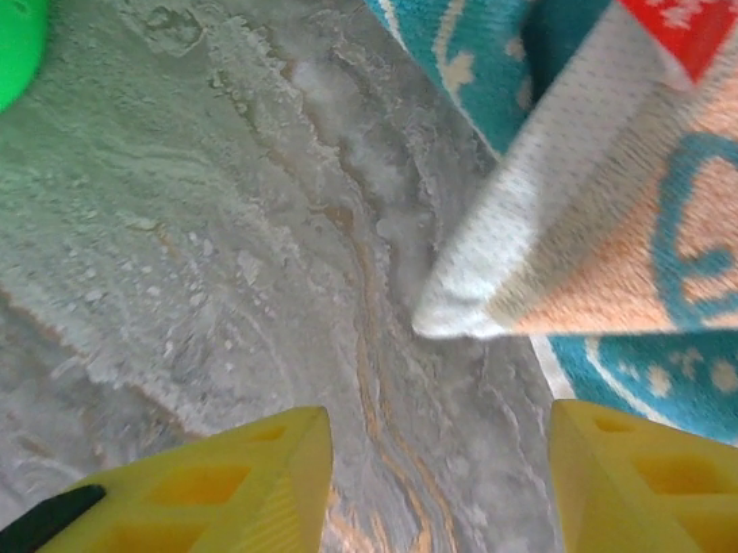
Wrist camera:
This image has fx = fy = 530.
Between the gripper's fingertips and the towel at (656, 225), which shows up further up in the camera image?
The towel at (656, 225).

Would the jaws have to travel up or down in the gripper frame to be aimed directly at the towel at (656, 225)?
Up.

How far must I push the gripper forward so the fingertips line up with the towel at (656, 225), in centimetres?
2.4 centimetres.

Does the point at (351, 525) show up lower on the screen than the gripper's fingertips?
Yes.

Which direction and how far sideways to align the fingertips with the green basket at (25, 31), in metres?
Left 0.129 metres.

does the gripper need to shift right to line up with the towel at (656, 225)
Yes.

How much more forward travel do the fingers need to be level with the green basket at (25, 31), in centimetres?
10.6 centimetres.

